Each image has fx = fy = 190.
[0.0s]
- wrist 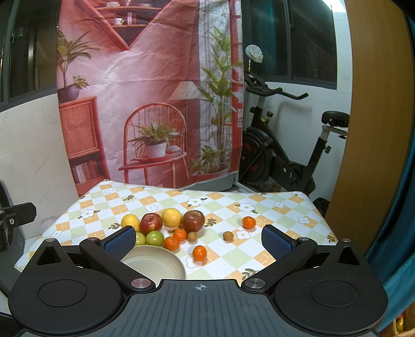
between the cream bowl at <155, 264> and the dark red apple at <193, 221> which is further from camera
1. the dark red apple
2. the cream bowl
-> 1.
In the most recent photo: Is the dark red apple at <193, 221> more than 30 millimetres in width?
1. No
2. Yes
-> 2.
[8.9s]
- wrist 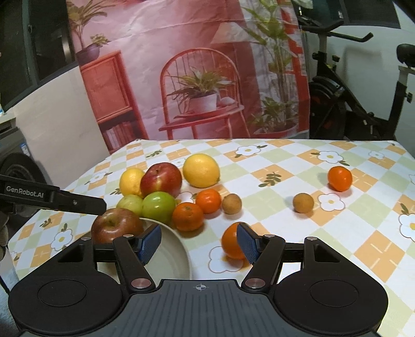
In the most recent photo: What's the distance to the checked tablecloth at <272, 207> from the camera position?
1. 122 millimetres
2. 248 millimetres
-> 2.
